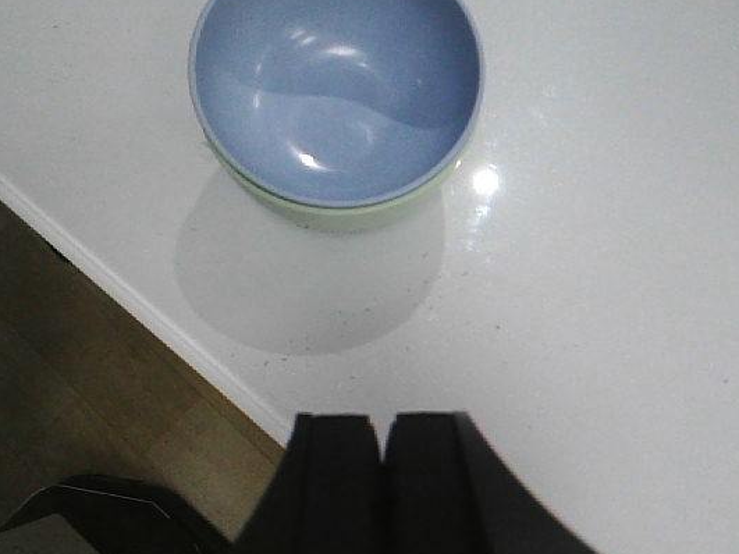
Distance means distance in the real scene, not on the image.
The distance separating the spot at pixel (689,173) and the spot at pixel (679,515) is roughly 18.1 cm.
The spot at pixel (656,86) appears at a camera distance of 40.1 cm.
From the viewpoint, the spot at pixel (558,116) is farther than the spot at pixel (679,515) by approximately 8.7 cm.
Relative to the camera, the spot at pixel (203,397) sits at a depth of 111.1 cm.
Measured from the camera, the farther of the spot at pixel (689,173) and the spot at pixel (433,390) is the spot at pixel (689,173).
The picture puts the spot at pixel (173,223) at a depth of 36.3 cm.
